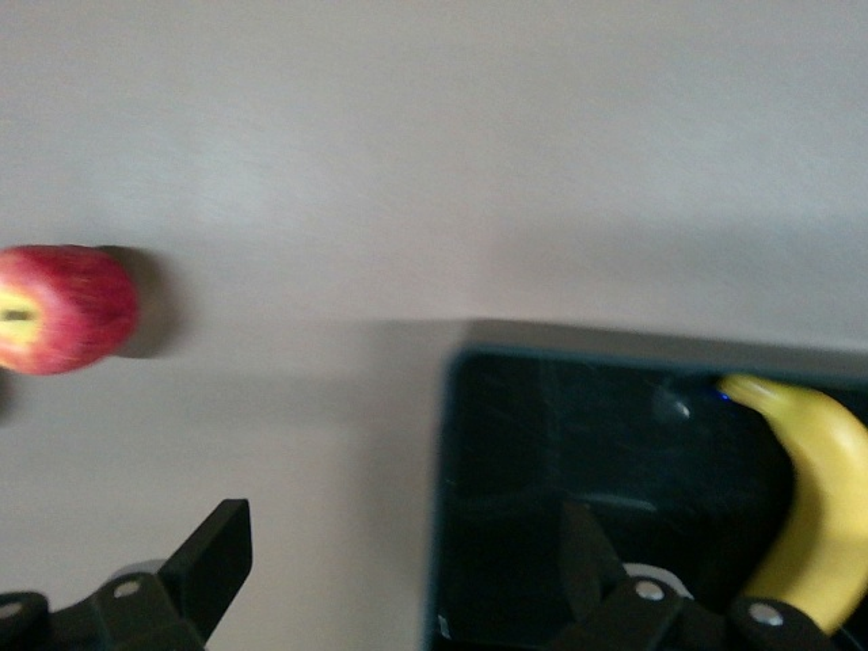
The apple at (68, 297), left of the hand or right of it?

left

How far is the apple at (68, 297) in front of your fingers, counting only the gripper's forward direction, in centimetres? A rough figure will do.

10

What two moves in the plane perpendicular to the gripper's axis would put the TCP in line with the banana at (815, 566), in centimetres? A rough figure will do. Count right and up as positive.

(21, -7)

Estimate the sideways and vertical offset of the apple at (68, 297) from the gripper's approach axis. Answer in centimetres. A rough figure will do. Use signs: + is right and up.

(-17, 7)

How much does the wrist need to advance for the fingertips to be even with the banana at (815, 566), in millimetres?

110

